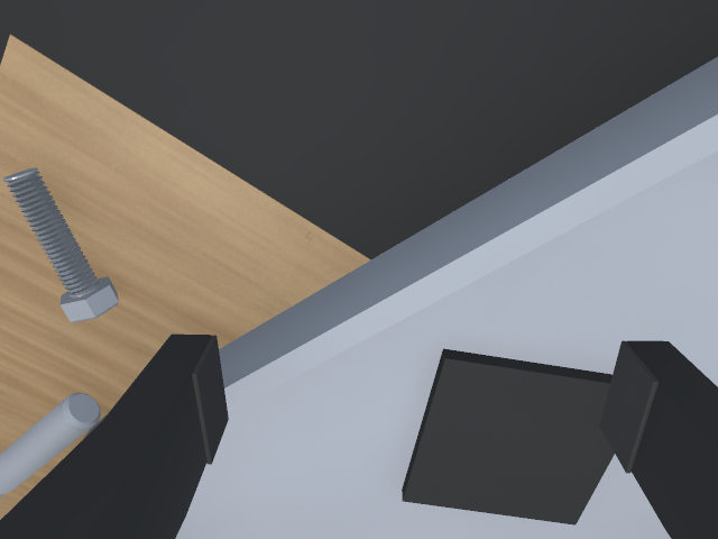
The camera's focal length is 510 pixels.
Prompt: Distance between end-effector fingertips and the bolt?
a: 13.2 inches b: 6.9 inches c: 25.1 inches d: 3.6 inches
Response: d

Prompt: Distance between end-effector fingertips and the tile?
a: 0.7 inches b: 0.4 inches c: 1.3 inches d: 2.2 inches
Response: d

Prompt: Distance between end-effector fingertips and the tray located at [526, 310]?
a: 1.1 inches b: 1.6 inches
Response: b

